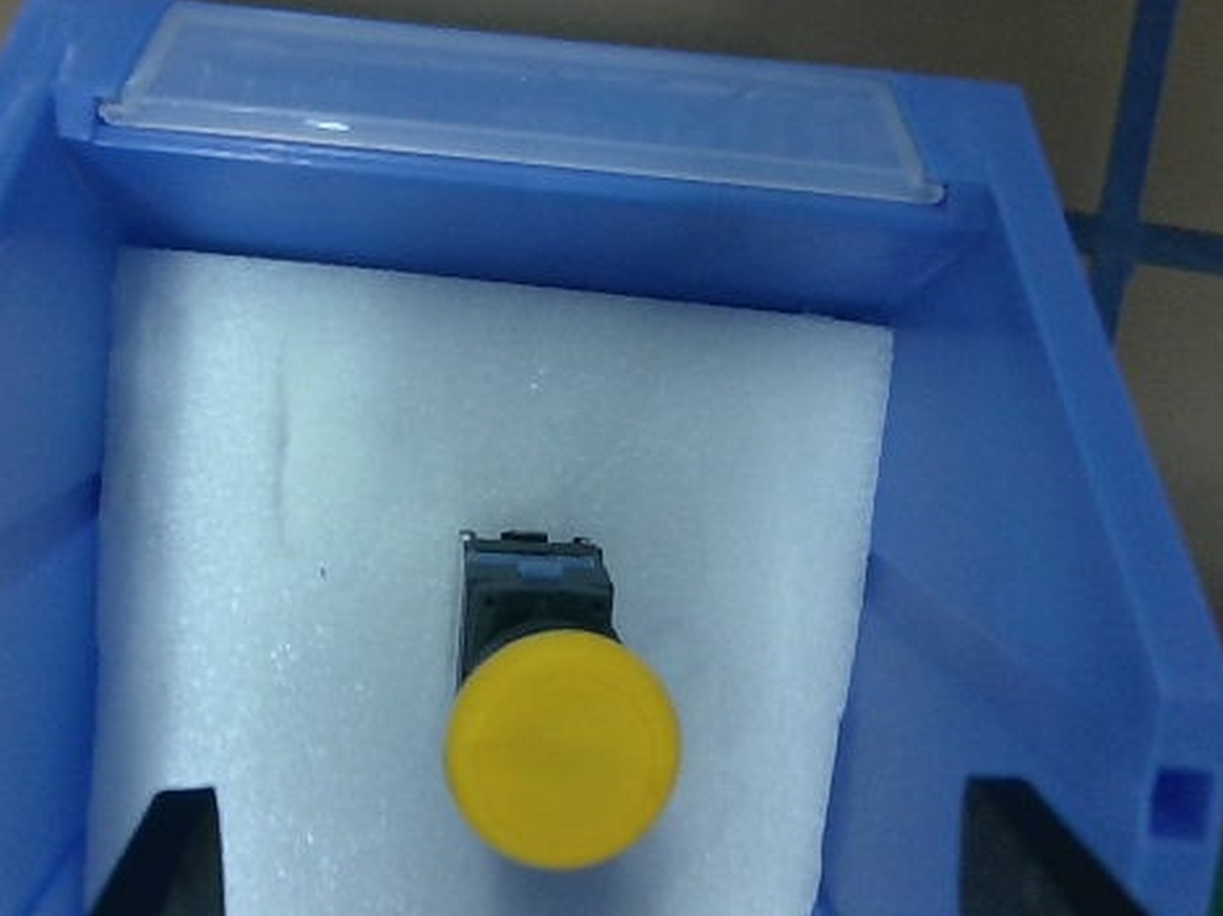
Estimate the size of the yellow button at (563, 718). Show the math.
Actual size: about 3.8 cm
Opposite edges: (563, 632), (563, 867)
Apparent size = 867 - 632 = 235 px
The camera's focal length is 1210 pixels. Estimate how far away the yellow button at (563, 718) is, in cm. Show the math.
Depth = focal length * actual size / apparent size = 1210 * 3.8 / 235 = 19.6 cm
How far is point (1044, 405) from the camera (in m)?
0.199
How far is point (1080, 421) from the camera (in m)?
0.191
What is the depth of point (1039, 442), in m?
0.200
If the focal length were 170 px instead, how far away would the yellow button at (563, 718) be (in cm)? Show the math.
Depth = focal length * actual size / apparent size = 170 * 3.8 / 235 = 2.7 cm
